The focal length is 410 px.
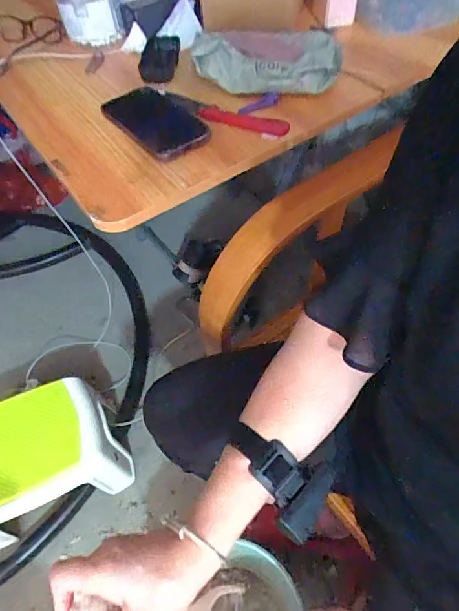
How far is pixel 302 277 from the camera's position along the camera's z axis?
735 mm

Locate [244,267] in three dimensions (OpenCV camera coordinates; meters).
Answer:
(0.021, -0.054, 0.594)

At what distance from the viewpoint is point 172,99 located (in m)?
0.570

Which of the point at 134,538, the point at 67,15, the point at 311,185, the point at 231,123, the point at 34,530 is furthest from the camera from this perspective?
the point at 34,530

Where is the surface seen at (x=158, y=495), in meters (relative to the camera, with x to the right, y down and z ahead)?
(-0.153, 0.409, 0.890)

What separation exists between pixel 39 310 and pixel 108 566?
41.05 inches

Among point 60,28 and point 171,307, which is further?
point 171,307

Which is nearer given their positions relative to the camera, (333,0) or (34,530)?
(333,0)

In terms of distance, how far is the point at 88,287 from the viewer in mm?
1280

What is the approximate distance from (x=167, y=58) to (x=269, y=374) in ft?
1.843

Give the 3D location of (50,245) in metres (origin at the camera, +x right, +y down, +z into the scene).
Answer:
(-0.600, -0.202, 1.381)

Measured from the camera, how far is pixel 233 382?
0.559 m

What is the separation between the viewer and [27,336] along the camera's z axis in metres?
1.160

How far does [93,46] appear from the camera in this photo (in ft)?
2.358

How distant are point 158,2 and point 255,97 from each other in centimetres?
25.0

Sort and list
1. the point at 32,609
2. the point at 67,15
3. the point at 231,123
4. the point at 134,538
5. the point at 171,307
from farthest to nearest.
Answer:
1. the point at 171,307
2. the point at 32,609
3. the point at 67,15
4. the point at 231,123
5. the point at 134,538

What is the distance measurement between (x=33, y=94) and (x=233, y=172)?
0.355 metres

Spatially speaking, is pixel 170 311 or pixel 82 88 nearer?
pixel 82 88

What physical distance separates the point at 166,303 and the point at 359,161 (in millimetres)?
758

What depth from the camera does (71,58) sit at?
685 millimetres

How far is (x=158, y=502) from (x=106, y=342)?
0.446 m

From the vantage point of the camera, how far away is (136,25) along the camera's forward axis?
0.624 metres

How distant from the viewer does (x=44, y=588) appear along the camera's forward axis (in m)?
0.797
